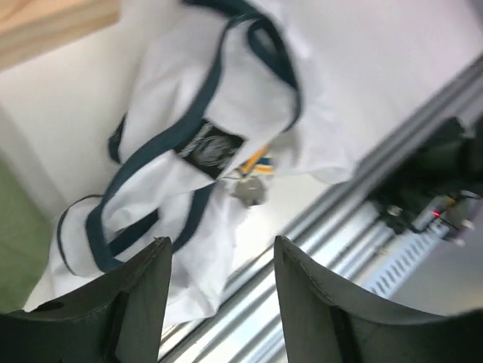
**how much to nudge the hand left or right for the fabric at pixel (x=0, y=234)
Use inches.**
left: 6.5 in

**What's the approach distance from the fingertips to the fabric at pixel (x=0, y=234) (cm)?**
5.4 cm

